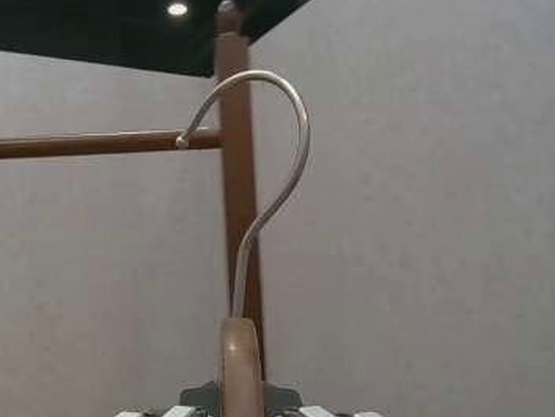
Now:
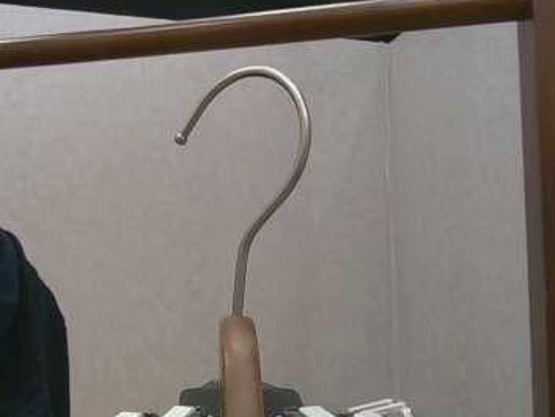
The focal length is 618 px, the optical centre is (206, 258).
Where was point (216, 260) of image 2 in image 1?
[58, 276]
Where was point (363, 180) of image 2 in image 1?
[190, 200]
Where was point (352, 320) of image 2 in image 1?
[184, 325]
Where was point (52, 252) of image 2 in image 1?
out of view
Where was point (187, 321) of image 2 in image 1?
[32, 334]
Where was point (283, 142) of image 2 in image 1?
[117, 167]
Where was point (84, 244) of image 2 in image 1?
out of view
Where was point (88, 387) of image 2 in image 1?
out of view
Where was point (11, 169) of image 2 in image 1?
out of view
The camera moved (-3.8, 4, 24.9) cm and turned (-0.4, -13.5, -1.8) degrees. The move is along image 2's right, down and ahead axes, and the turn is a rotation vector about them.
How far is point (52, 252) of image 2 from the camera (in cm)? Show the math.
Same point in image 1: out of view, so can't triangulate
Depth by eye ~ 211.0 cm
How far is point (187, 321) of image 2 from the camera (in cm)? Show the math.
Same point in image 1: (32, 334)
Lens distortion: small
Without the rotation = (32, 334) rotated by (0.4, 13.5, 1.8) degrees = (180, 324)
Shift in x = 180 - 187 = -7 px, too small to triangulate
Depth by eye ~ 215.9 cm
